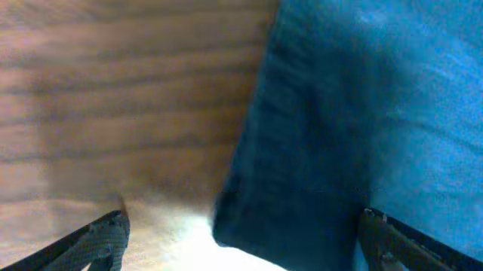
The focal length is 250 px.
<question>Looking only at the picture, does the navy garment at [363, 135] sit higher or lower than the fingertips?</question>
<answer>Higher.</answer>
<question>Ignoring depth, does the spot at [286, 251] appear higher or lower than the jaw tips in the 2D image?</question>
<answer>Lower.</answer>
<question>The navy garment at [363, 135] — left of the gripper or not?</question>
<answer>No.</answer>
